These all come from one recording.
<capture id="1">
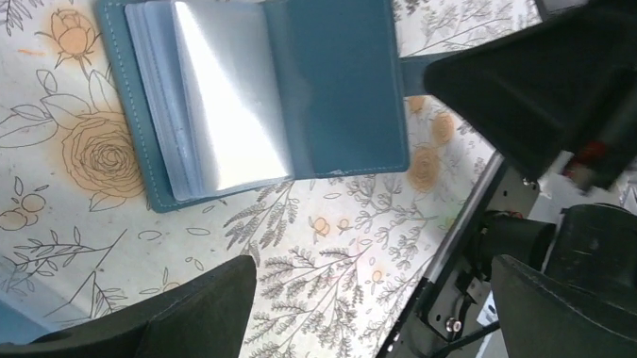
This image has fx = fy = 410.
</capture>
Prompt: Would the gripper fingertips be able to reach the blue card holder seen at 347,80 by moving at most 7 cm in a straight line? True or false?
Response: false

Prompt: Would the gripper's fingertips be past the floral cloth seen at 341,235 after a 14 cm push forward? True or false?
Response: true

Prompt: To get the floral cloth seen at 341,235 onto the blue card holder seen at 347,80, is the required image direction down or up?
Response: up

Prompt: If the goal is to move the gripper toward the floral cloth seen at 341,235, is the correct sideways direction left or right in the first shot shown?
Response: left

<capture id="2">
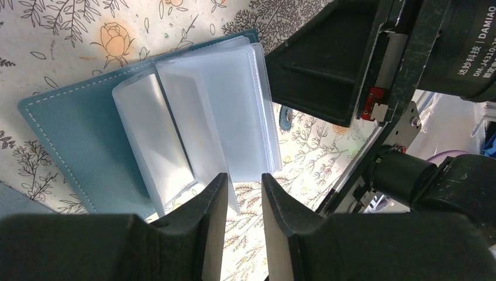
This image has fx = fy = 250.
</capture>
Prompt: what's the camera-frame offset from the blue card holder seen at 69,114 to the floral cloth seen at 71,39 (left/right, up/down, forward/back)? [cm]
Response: right by 0.7 cm, up by 4.1 cm, back by 0.8 cm

